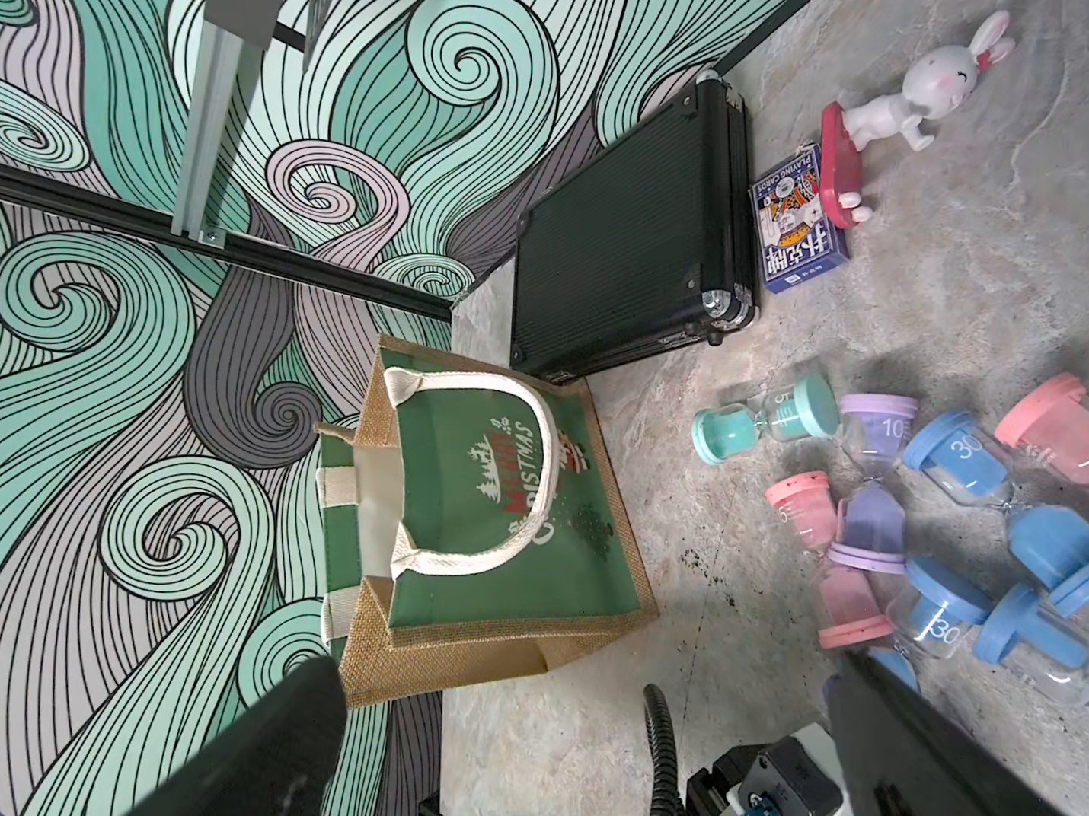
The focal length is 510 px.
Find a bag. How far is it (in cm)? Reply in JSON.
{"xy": [430, 613], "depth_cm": 35.5}
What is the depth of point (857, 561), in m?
0.317
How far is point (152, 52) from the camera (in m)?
0.511
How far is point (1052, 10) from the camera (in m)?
0.314
